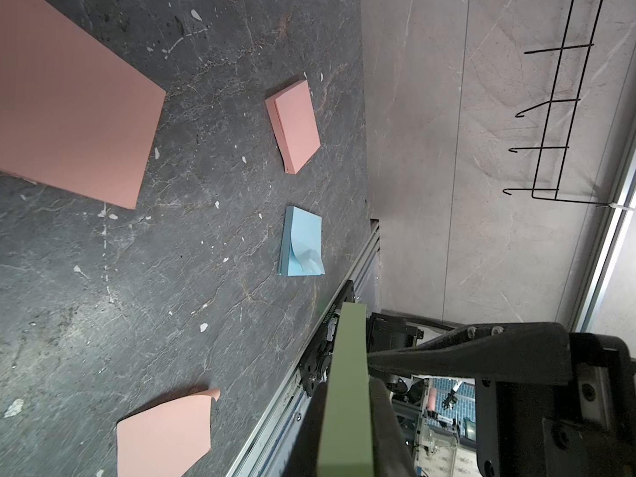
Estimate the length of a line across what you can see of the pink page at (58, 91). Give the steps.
Actual span: about 7.6 cm
Edge pixels: (31, 179), (78, 27)
Span in pixels = sqrt((78 - 31)^2 + (179 - 27)^2) = 159 px
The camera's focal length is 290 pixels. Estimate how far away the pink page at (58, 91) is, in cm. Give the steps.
Depth = focal length * actual span / span in pixels = 290 * 7.6 / 159 = 13.9 cm
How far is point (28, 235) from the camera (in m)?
0.139
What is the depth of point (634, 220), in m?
0.551
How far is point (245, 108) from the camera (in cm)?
26.7
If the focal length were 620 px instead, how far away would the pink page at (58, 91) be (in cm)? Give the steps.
Depth = focal length * actual span / span in pixels = 620 * 7.6 / 159 = 29.6 cm
